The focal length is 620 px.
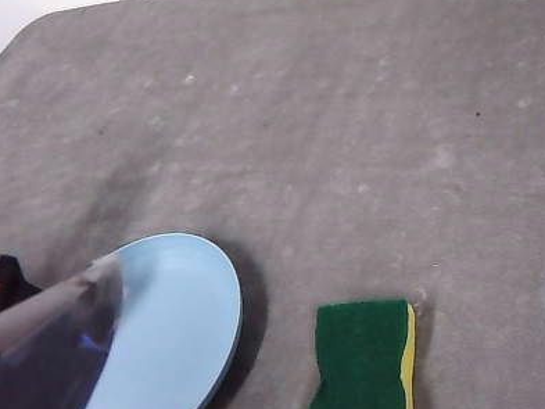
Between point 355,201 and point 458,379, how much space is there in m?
0.181

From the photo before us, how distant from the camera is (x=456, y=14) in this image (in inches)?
24.80

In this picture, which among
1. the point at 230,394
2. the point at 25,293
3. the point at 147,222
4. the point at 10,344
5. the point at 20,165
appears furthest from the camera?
the point at 20,165

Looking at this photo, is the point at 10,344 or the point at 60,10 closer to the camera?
the point at 10,344

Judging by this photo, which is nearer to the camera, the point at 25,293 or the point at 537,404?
the point at 537,404

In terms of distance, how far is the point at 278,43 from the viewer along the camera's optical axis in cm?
73.7

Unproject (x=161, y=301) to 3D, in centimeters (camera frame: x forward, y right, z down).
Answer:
(56.1, -9.4, 8.3)

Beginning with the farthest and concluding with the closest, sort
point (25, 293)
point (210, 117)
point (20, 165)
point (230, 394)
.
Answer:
point (20, 165) → point (210, 117) → point (25, 293) → point (230, 394)

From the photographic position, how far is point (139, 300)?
22.58 inches

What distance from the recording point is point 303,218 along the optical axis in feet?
1.825

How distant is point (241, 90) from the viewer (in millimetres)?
710

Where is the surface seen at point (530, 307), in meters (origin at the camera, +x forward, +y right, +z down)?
(0.417, 0.175, 0.070)

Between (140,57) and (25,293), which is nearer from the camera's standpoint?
(25,293)

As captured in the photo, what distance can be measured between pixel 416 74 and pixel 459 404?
32.7cm

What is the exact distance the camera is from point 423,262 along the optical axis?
1.557 feet

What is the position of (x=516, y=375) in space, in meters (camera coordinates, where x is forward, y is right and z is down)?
(0.396, 0.156, 0.109)

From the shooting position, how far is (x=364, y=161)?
0.564 metres

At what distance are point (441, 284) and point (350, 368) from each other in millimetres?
95

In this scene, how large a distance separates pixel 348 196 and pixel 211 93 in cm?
26.0

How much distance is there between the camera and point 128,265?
23.22 inches

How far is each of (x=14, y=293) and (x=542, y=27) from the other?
52.5cm

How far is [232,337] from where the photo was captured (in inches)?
19.51

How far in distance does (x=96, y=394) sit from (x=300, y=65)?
38.4cm
